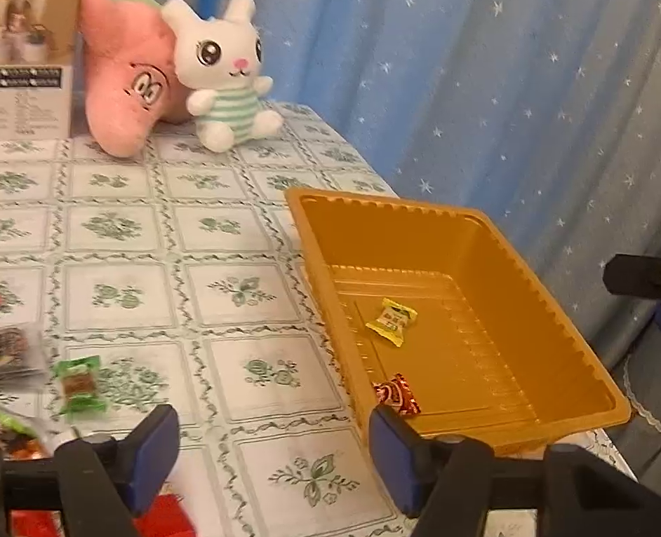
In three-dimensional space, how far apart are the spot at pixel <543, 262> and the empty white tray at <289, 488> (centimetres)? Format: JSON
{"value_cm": null}
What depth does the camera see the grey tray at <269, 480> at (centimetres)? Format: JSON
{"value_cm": null}
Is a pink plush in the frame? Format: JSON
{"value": true}
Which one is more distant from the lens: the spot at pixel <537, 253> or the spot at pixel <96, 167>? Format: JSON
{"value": "spot at pixel <537, 253>"}
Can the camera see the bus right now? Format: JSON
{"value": false}
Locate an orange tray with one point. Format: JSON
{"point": [564, 329]}
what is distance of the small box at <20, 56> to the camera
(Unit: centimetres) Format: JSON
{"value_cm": 46.4}
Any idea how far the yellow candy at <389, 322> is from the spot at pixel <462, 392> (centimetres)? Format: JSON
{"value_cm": 8.2}
